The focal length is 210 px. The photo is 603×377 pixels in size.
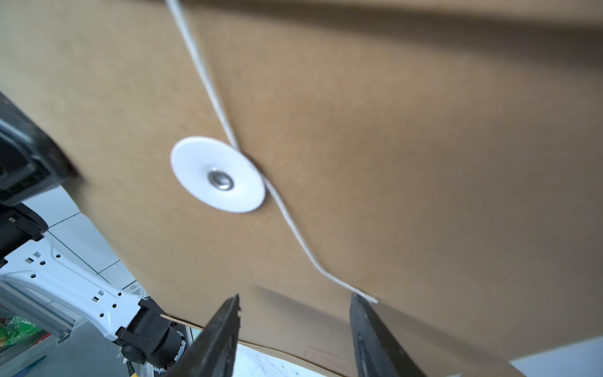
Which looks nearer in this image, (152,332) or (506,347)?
(506,347)

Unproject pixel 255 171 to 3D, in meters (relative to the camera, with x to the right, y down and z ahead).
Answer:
(-0.011, -0.005, 0.061)

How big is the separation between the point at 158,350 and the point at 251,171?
0.478 metres

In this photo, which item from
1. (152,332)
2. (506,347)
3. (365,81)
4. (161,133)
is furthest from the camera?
(152,332)

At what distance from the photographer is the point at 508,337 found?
0.261ft

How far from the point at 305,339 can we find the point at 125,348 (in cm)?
40.2

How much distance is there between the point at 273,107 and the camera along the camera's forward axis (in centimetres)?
4.8

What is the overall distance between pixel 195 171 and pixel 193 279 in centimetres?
10.0

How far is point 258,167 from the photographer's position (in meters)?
0.062

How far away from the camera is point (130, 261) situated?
5.91 inches

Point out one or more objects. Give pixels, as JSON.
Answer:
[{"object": "white string", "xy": [294, 228]}]

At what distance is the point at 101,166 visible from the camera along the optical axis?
0.085 meters

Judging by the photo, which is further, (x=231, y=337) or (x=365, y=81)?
(x=231, y=337)

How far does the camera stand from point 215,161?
63mm

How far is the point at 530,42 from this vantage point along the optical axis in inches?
1.32

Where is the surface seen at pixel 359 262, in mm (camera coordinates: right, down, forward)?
(24, 25, 77)

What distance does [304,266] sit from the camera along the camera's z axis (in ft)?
0.292

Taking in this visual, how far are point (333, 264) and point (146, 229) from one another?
3.87 inches
